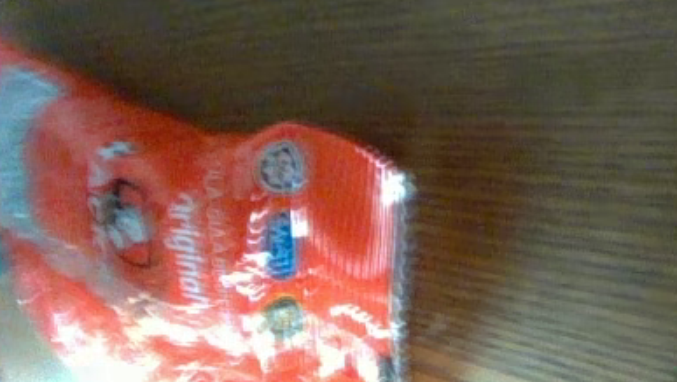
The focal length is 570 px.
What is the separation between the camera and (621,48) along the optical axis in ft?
0.266

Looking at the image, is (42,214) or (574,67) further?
(42,214)

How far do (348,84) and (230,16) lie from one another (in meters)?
0.038

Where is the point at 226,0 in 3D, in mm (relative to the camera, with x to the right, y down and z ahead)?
(-25, -43, 136)

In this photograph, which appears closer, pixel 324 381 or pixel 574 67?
pixel 574 67

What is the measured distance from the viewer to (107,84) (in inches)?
7.20

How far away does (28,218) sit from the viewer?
15.9cm

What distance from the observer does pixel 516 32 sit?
0.299 feet

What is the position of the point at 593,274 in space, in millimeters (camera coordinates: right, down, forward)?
(44, 14, 92)

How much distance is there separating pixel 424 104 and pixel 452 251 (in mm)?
29

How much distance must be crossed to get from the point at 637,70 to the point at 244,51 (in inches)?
3.44

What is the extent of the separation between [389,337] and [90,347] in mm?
91

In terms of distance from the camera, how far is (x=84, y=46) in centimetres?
18.5

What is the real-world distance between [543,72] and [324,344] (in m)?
0.068

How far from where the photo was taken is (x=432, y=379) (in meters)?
0.124

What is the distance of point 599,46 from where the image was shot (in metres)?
0.083

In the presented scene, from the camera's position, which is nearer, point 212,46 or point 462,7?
point 462,7

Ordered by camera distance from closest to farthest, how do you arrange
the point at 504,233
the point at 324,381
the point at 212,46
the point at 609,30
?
the point at 609,30
the point at 504,233
the point at 324,381
the point at 212,46

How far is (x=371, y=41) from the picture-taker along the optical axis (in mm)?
111

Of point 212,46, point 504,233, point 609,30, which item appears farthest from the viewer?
point 212,46

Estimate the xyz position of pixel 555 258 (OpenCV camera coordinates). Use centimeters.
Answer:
(3.8, 1.2, 9.7)

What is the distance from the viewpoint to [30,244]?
16.1 centimetres
